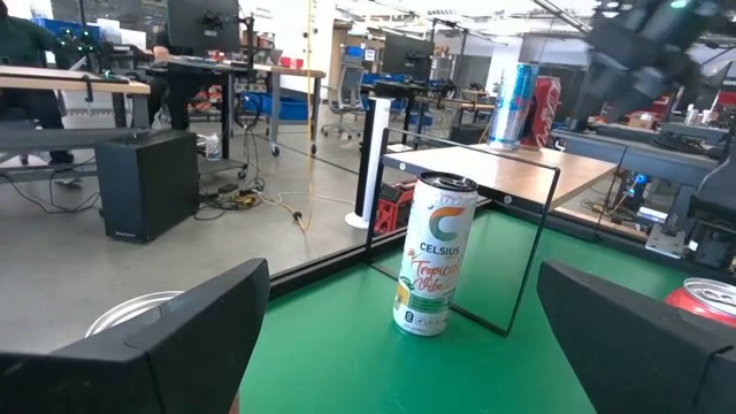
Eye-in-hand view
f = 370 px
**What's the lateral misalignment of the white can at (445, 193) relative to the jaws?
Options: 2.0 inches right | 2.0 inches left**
2.0 inches right

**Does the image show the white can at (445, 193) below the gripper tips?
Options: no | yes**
no

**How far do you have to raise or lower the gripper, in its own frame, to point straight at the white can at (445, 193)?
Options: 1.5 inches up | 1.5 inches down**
1.5 inches down

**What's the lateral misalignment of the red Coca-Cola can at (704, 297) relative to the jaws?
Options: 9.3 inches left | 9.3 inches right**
9.3 inches right

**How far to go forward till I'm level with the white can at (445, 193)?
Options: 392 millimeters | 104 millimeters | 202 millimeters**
202 millimeters

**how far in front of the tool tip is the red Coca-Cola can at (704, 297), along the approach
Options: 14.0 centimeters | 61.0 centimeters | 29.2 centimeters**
14.0 centimeters

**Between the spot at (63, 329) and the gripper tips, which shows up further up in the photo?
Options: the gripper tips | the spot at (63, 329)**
the gripper tips

